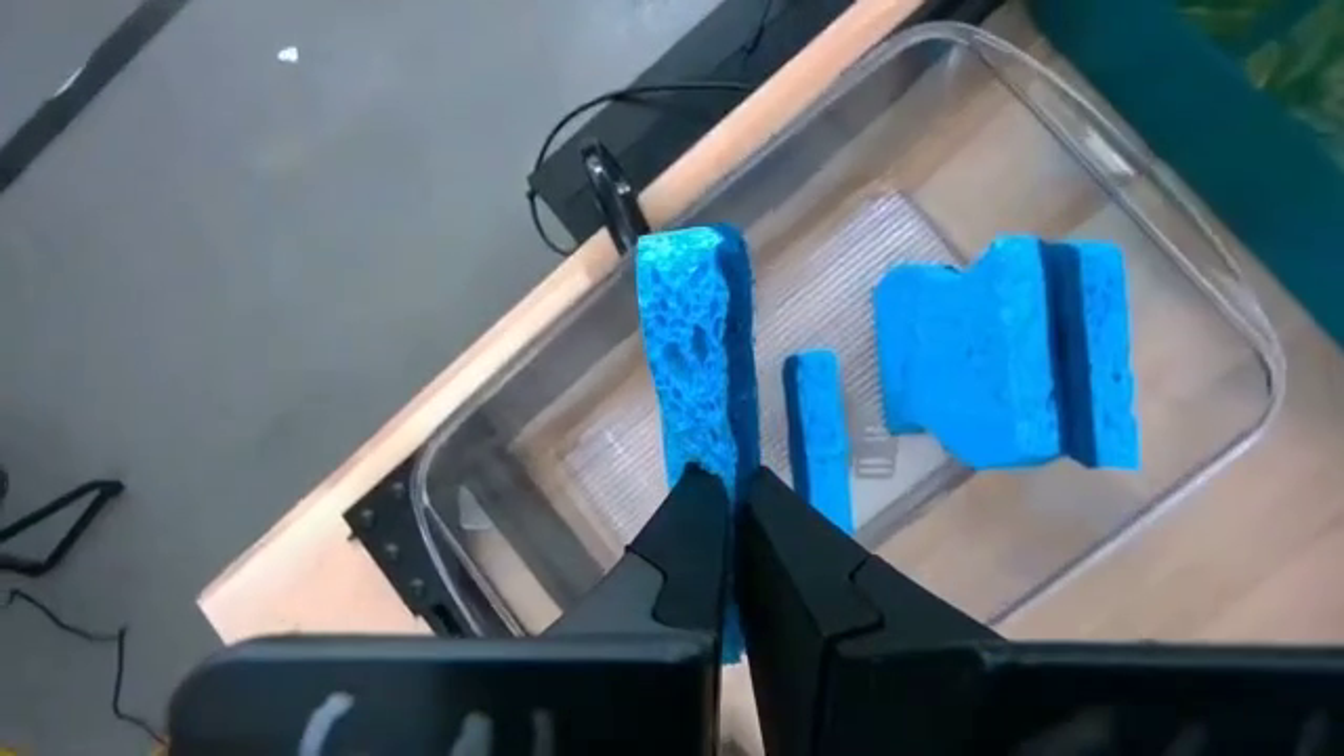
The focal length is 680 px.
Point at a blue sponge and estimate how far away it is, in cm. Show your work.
Pixel: (813, 389)
Edges: (788, 446), (847, 441)
Span in pixels = sqrt((847 - 788)^2 + (446 - 441)^2) = 59 px
Actual span: about 1.7 cm
Depth = focal length * actual span / span in pixels = 680 * 1.7 / 59 = 19.6 cm
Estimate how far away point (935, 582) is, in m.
0.297
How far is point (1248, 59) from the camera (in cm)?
22.4
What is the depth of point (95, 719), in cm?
133.8
